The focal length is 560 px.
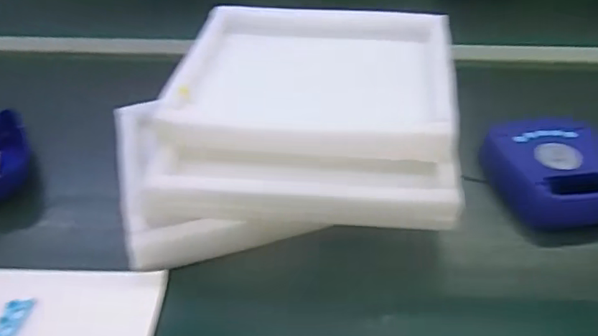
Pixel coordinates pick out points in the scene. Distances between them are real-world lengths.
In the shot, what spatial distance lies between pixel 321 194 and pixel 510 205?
242mm

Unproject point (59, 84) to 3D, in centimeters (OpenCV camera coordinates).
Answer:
(-44.0, -15.5, 103.1)

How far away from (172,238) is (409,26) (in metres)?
0.445

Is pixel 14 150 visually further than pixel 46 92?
No

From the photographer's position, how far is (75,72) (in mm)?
1042

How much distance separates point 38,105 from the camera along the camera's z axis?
101.4cm

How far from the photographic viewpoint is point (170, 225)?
0.634m

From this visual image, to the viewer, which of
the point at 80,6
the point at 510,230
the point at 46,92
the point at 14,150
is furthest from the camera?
the point at 80,6

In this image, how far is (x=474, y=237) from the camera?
2.190 feet

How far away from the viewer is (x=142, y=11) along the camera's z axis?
1515 mm

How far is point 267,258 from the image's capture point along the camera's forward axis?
2.090ft

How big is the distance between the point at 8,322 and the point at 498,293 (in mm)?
529

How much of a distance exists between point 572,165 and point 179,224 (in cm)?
48.9

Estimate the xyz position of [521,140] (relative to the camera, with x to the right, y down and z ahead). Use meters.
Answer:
(0.299, -0.037, 0.736)

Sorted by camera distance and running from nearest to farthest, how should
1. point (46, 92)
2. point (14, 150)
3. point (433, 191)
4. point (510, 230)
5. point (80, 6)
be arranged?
point (433, 191)
point (510, 230)
point (14, 150)
point (46, 92)
point (80, 6)

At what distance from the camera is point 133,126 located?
771mm

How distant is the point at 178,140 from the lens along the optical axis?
2.199 ft

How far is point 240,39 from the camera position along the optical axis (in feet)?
2.600

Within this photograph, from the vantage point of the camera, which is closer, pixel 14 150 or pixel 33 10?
pixel 14 150

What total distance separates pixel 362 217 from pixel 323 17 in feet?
1.147

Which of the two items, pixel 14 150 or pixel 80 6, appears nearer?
pixel 14 150

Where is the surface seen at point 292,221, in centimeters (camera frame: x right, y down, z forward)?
(-0.7, 6.2, 66.2)

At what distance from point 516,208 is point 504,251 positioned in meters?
0.058
